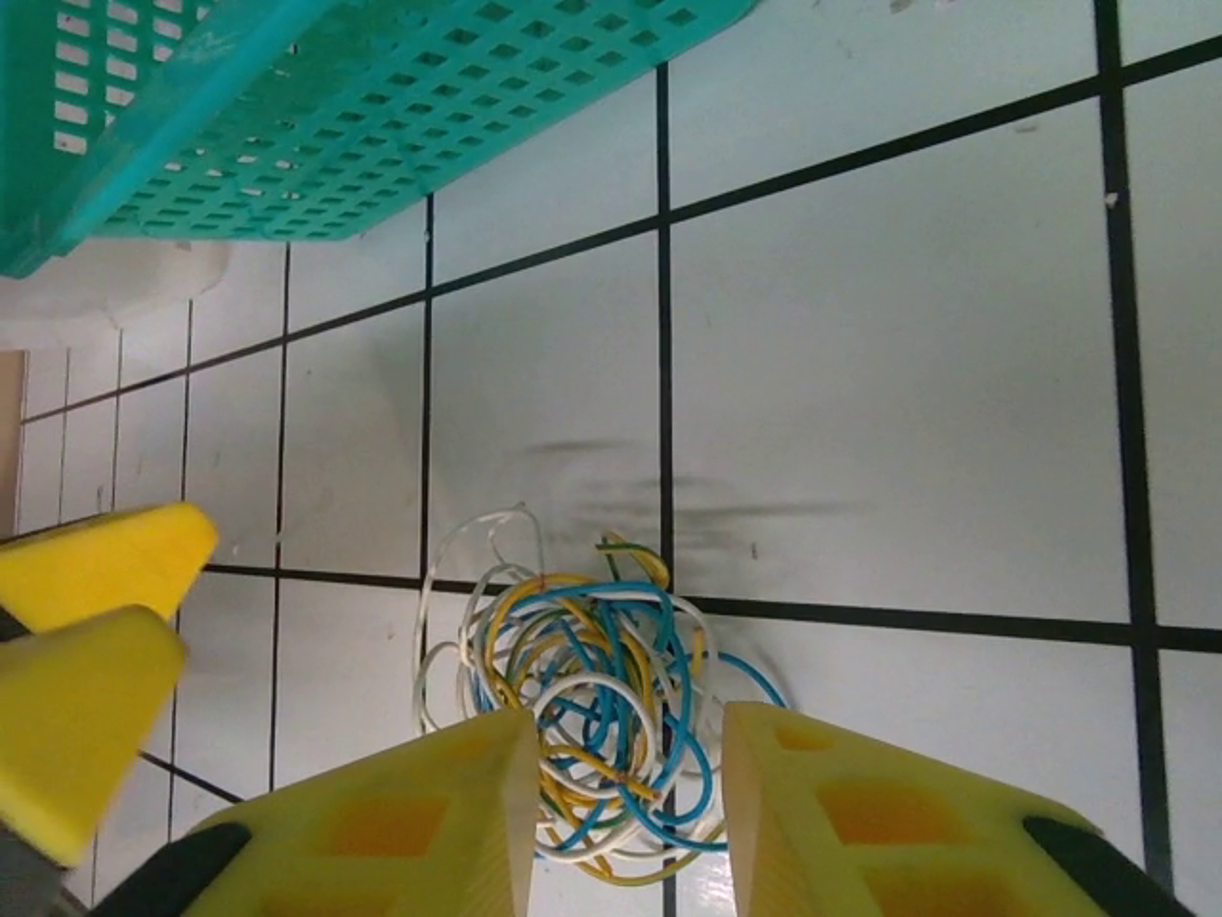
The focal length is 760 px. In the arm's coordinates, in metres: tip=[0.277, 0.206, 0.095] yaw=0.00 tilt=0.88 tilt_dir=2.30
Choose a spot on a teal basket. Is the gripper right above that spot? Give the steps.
Teal basket: pixel (163, 119)
Going straight down, the gripper lands at: (880, 673)
Error right in the picture ≈ -0.092 m
Error up in the picture ≈ 0.111 m
Picture right, in the arm's axes = (cos(yaw), sin(yaw)) = (cos(0.00), sin(0.00)) = (1.000, 0.000)
Picture up, in the arm's axes = (-sin(yaw), cos(yaw)) = (0.000, 1.000)
Move = error right * picture right + error up * picture up = -0.092 * (1.000, 0.000) + 0.111 * (0.000, 1.000) = (-0.092, 0.111) m
Target = tip + move = (0.277, 0.206) + (-0.092, 0.111) = (0.185, 0.317) m
Length of the move = sqrt((-0.092)^2 + 0.111^2) = 0.144 m
Lined up (within 0.02 m)? 0.144 >= 0.02, so no
